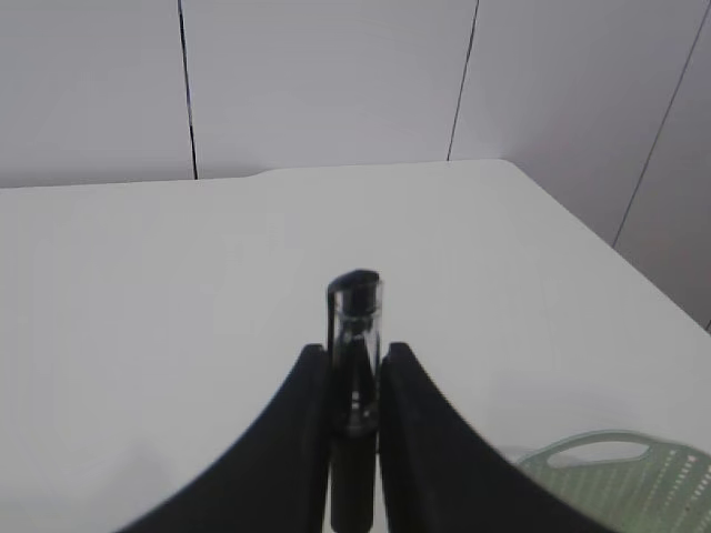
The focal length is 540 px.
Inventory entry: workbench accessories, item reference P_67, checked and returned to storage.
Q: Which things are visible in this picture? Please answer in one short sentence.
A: A dark cylindrical object, two dark gripper fingers, a pale green basket, a white tabletop and grey panels are visible.
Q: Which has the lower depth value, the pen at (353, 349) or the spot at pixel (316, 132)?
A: the pen at (353, 349)
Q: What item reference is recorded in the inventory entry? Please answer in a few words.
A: Item reference P_67
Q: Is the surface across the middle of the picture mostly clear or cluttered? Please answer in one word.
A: Clear
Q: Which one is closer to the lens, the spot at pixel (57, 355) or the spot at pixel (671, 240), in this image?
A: the spot at pixel (57, 355)
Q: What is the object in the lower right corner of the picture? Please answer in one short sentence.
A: It is a pale green basket with slotted sides.
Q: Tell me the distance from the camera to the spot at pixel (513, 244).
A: 67.9 centimeters
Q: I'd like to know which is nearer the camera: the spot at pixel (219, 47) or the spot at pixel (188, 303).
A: the spot at pixel (188, 303)
